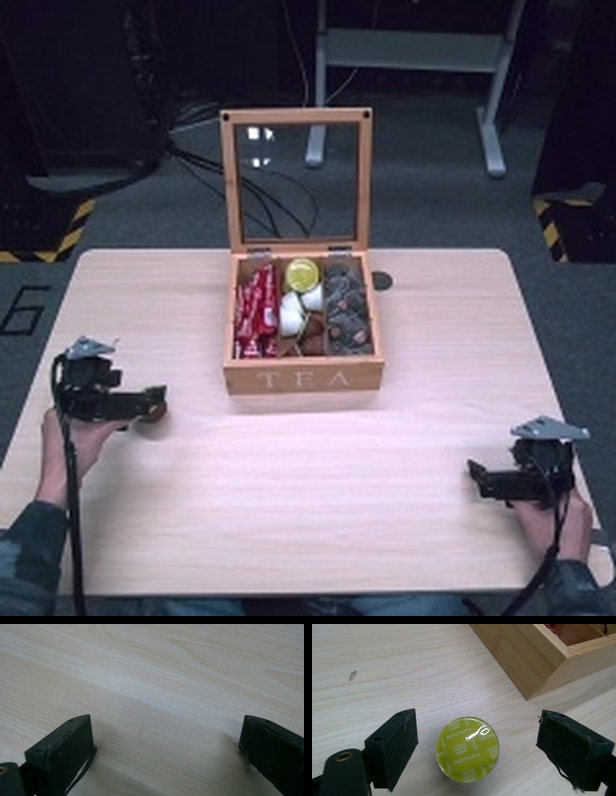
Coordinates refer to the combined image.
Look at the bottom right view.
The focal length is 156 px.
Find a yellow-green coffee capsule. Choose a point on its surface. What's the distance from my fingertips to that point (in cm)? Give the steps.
Where the fingertips would meet: at (477, 720), depth ≈ 11.4 cm
Yellow-green coffee capsule: at (467, 749), depth ≈ 11.9 cm
Forward = object depth - fingertip depth = 11.9 - 11.4 = 0.5 cm
Right of the fingertips ≈ -0.7 cm
Down from the fingertips ≈ 2.2 cm
Total distance = √(forward² + right² + down²) = √(0.5² + (-0.7)² + 2.2²) = 2.4 cm
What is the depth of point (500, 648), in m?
0.219
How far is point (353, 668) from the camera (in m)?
0.188
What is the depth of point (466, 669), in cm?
21.7
